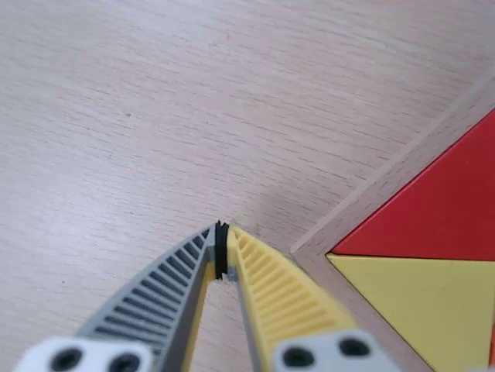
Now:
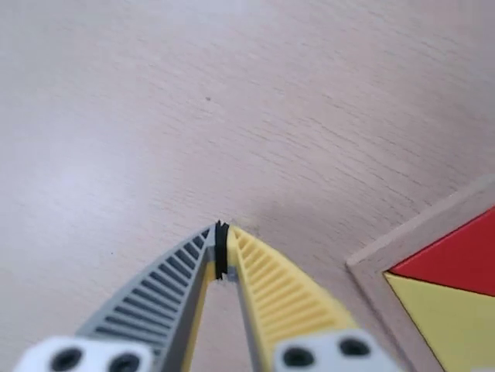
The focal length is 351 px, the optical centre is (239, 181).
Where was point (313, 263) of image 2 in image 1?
hidden
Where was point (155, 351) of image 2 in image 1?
on the gripper
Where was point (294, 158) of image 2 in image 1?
[216, 156]
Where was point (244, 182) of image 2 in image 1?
[173, 188]
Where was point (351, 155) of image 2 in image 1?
[272, 143]
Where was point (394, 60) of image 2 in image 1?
[296, 42]
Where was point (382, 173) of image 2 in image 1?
[306, 156]
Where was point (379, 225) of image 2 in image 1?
[314, 208]
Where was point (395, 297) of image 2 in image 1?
[342, 277]
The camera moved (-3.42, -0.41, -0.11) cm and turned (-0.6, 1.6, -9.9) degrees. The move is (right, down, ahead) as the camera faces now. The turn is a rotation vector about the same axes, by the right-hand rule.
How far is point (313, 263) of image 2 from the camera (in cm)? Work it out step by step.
Match in image 1: hidden, so can't triangulate
Depth ≈ 15.0 cm
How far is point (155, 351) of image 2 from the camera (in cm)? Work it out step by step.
Match in image 1: it moves with the camera, so can't triangulate
Depth ≈ 7.4 cm
